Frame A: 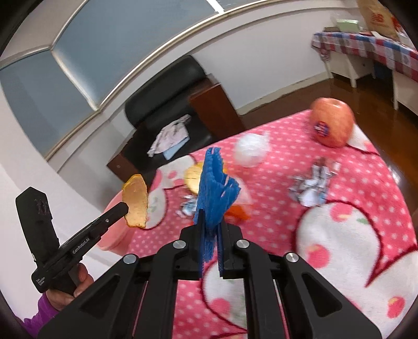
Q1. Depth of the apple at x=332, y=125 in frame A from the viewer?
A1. 176 mm from the camera.

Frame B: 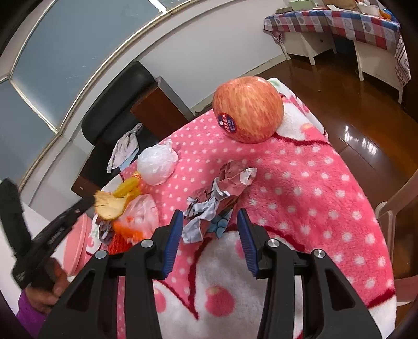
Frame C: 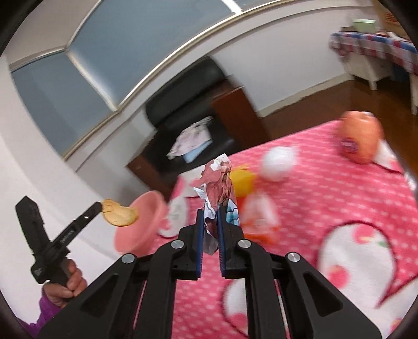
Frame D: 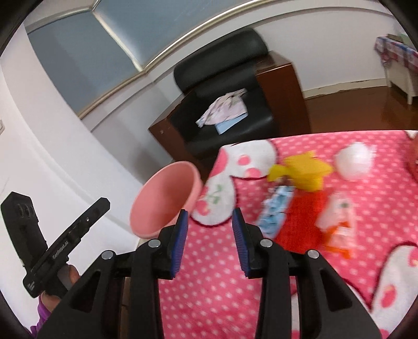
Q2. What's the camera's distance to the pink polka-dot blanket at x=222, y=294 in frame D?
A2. Its depth is about 178 mm.

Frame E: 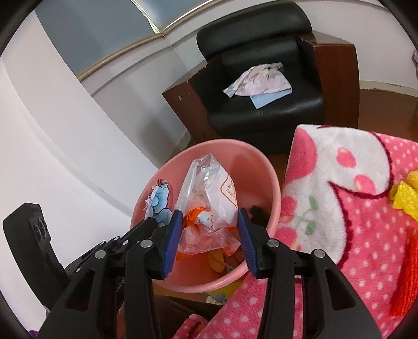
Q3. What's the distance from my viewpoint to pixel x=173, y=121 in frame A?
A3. 1250 mm, roughly.

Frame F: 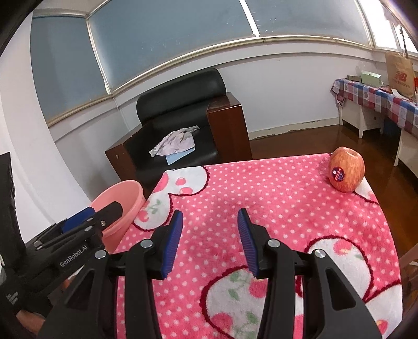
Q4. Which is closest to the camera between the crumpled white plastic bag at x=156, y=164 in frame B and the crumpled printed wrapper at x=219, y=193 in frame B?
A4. The crumpled printed wrapper is the nearer one.

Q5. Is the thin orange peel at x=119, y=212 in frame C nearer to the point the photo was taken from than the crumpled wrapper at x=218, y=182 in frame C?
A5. Nope

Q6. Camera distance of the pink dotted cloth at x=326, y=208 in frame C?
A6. Estimated at 176 mm.

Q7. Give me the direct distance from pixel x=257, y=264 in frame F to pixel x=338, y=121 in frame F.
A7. ~2019 mm

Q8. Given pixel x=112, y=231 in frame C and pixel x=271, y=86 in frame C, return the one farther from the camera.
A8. Pixel x=271, y=86 in frame C.

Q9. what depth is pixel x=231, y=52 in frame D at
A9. Somewhere near 945 mm.

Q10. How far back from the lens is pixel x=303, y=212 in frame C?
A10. Depth: 198 mm.

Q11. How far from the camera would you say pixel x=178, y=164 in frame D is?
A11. That's 432 mm.

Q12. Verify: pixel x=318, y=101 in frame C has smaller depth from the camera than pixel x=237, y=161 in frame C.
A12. Nope

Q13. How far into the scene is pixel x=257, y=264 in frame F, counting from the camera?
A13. 67 mm.

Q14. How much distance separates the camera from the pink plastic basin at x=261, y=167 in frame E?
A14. Approximately 189 mm.

